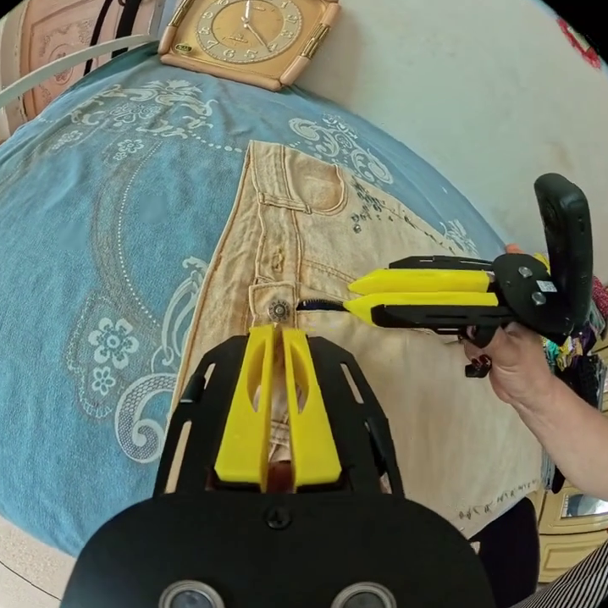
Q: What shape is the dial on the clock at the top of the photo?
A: The clock's dial is round.
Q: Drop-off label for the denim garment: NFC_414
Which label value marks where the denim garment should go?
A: The denim garment should go to NFC_414.
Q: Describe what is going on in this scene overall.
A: Two black grippers with yellow jaws are working at the waistband of a tan denim garment on a blue patterned cloth. A person's hand holds the gripper on the right, which grips a thin dark object. A gold-coloured clock sits at the top of the view.
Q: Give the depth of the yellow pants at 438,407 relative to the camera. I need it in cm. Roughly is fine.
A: It's about 22 cm away.
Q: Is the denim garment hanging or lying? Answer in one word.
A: Lying
